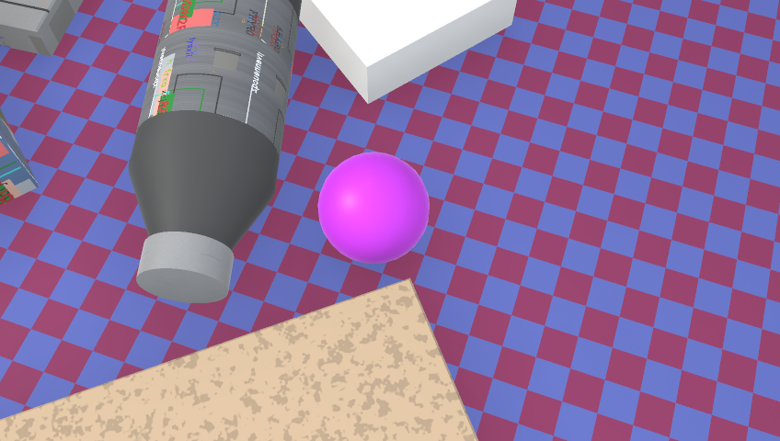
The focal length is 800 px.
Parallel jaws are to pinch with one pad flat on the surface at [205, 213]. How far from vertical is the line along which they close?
36 degrees.

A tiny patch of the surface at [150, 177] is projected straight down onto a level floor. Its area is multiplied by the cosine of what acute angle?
44 degrees.

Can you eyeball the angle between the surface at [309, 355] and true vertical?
90 degrees.

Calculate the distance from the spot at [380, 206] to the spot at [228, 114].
0.060 m.

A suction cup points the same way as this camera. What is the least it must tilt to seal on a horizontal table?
27 degrees.

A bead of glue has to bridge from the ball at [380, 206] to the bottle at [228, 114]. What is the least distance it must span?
0.016 m.

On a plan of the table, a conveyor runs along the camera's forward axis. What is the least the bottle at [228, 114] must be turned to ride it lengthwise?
2 degrees.

